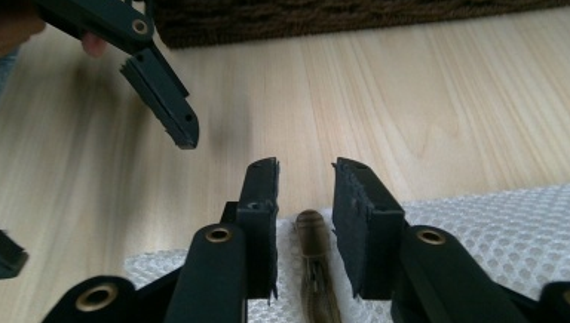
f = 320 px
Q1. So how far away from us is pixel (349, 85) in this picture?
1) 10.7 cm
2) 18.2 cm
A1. 2)

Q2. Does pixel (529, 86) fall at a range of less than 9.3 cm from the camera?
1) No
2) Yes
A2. 1)

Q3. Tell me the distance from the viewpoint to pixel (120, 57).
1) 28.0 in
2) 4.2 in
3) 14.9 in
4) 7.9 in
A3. 4)

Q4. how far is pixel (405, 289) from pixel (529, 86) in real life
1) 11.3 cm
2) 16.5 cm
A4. 2)

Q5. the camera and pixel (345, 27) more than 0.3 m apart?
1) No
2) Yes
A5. 1)

